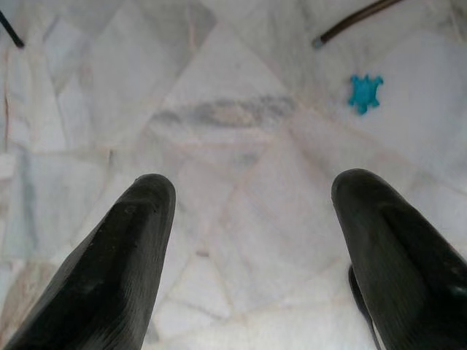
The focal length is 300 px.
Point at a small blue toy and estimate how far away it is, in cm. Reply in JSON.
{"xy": [363, 98], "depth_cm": 66.4}
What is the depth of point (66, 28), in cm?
93.5
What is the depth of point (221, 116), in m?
0.765
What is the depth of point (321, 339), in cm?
63.2
